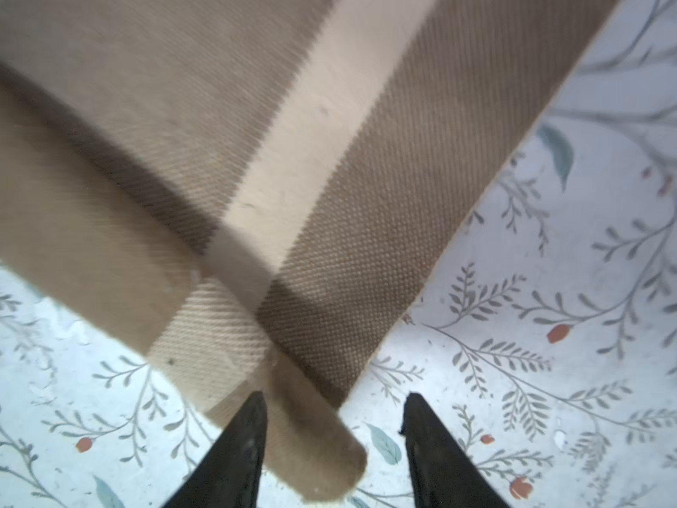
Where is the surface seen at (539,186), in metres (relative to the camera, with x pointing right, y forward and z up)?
(0.088, 0.125, 0.028)

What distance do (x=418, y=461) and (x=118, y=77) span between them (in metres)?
0.15

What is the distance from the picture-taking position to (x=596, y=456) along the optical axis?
0.481ft

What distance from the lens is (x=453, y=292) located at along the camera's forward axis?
0.441 feet

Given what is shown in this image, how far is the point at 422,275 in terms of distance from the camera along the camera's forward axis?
13.2 centimetres

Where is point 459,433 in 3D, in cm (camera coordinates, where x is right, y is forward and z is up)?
(6.2, 14.7, -8.5)

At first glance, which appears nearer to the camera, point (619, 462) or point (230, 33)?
point (230, 33)

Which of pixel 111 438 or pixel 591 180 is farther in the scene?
pixel 111 438

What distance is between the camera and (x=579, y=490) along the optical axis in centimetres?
15.0

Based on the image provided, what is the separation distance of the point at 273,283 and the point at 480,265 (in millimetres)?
95

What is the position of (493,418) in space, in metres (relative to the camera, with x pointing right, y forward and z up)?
(0.078, 0.145, -0.077)

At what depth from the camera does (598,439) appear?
145 millimetres

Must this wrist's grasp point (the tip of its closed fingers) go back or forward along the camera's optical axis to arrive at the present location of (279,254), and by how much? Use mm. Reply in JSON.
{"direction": "forward", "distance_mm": 28}

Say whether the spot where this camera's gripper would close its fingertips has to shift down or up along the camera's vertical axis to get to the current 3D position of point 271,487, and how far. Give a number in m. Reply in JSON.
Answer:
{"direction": "down", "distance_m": 0.069}

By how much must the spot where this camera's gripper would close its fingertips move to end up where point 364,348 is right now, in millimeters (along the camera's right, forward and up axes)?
(13, 42, 7)

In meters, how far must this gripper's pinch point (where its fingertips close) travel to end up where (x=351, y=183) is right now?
0.08

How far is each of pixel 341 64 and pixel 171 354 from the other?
0.13 meters

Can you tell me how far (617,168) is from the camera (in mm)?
123

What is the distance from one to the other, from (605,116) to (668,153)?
3.2 cm

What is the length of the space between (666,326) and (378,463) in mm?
151

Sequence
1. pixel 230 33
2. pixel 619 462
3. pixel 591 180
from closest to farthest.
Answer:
pixel 230 33, pixel 591 180, pixel 619 462

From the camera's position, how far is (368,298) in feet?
0.44

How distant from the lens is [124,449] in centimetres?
15.5

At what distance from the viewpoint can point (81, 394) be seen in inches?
5.90

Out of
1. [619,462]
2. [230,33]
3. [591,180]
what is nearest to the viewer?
[230,33]

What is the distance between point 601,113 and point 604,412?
0.431 feet

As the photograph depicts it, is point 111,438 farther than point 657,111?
Yes
